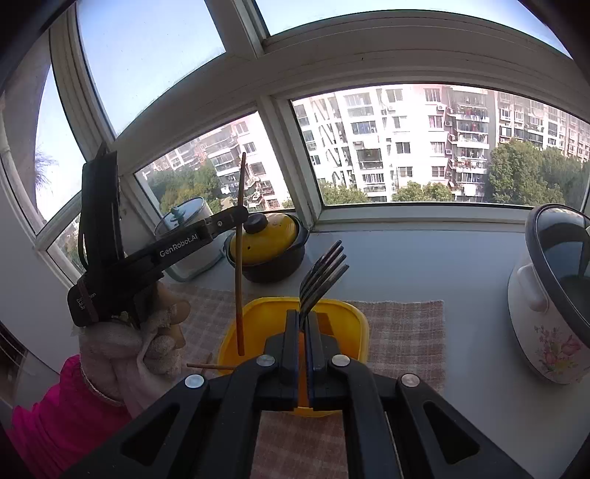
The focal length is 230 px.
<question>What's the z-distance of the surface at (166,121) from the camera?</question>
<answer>43.6 cm</answer>
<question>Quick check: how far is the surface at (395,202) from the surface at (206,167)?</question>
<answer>52.5 cm</answer>
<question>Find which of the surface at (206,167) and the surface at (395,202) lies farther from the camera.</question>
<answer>the surface at (206,167)</answer>
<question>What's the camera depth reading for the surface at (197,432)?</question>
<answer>4.9 cm</answer>
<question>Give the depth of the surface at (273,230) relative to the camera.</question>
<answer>43.6 cm</answer>
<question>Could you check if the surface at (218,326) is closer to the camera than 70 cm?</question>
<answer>yep</answer>
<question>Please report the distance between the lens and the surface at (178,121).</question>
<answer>42.8 cm</answer>
